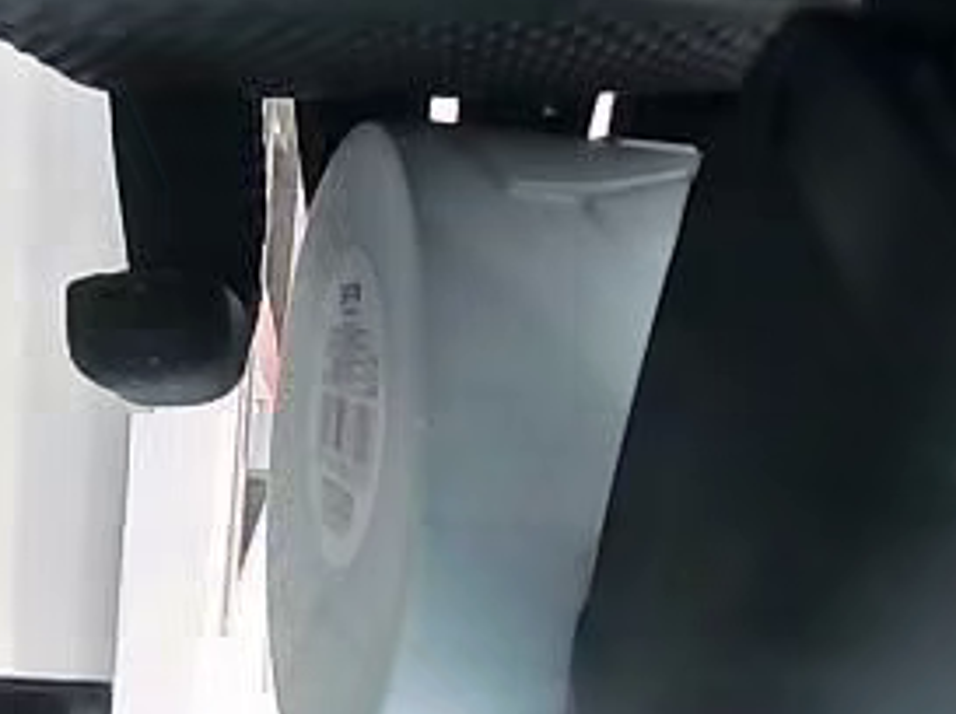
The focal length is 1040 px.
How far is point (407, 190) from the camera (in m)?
0.086
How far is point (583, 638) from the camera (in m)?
0.077
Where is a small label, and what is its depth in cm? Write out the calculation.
Location: (344, 425)
Edge pixels: (337, 565), (363, 255)
Size in pixels = √((363 - 337)² + (565 - 255)²) = 311 px
Actual size ≈ 2.9 cm
Distance from the camera = focal length · actual size / size in pixels = 1040 · 2.9 / 311 = 9.7 cm
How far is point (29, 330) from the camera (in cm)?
52.4
